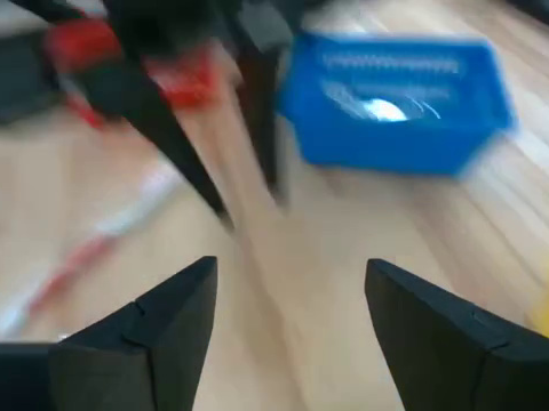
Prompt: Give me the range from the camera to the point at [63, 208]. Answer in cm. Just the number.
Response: 29.8

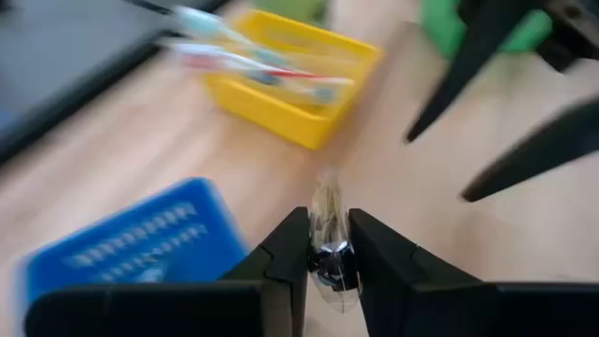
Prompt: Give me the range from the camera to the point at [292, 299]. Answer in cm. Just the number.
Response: 6.6

